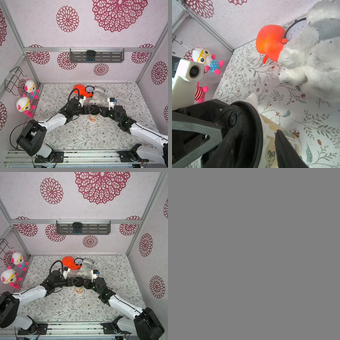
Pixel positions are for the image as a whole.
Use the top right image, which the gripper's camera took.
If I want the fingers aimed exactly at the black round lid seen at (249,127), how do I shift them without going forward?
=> 0.007 m left and 0.001 m up
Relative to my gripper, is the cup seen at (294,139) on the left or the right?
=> right
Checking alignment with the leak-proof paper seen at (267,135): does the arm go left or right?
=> right
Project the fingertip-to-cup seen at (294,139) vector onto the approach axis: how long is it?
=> 0.062 m
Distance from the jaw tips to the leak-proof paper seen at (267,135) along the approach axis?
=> 0.008 m
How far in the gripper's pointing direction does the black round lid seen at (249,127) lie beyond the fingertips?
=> 0.008 m
